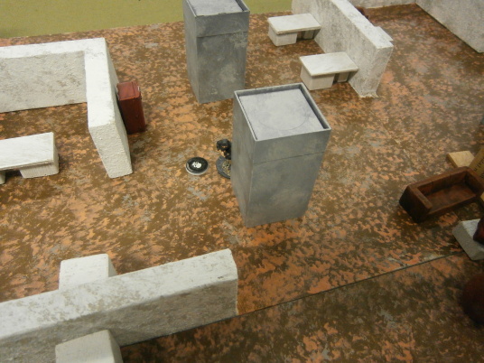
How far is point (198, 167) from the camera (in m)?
0.483
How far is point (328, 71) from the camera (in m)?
0.602
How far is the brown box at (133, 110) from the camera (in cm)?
51.4
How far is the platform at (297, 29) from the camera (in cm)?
70.4
